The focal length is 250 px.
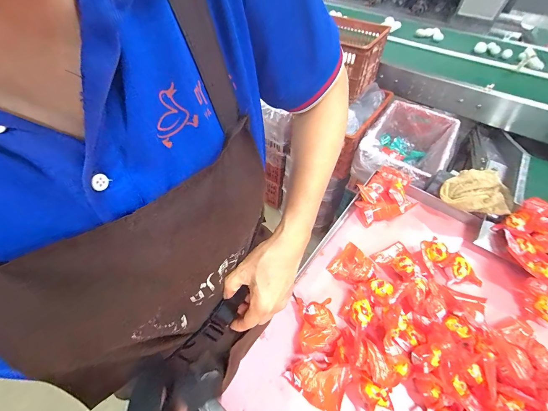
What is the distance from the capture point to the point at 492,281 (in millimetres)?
643

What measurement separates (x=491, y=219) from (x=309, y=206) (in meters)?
0.695

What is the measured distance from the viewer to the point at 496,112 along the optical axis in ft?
3.741

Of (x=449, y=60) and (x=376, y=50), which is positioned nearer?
(x=376, y=50)

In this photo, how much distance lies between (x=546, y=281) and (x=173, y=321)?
2.614 ft

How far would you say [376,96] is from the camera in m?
1.291

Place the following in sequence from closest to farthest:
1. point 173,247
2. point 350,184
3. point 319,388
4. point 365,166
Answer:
point 173,247
point 319,388
point 365,166
point 350,184

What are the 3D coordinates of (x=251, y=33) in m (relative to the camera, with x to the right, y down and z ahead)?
(-0.019, -0.145, 0.212)

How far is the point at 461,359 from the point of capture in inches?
19.66

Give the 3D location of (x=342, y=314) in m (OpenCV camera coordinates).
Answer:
(0.161, 0.256, 0.590)

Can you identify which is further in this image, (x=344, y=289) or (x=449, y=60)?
(x=449, y=60)

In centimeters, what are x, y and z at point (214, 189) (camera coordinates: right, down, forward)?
(-4.9, -1.3, 20.6)

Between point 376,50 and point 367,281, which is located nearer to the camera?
point 367,281

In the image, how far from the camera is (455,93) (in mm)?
1222

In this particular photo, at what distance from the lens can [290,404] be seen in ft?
1.574

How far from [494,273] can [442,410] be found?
39.5cm

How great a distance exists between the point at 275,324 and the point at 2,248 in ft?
1.755

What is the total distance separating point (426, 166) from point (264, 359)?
3.652 ft

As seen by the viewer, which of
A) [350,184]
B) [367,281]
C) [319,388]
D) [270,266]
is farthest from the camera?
[350,184]

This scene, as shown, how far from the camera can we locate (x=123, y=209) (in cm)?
16.1

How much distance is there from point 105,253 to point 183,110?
0.108 m

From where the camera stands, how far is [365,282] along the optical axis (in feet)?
2.005

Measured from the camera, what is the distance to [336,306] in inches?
23.86
